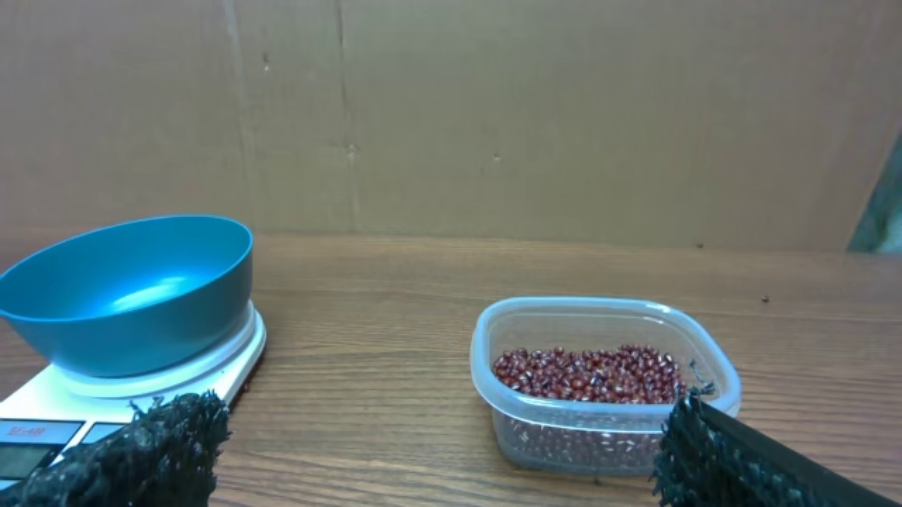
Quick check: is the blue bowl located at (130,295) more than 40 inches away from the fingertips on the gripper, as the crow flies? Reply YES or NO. NO
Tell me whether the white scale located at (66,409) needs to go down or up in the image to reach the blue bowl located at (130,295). up
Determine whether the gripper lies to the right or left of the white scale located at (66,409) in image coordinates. right
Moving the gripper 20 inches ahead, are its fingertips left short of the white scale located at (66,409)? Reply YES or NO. NO
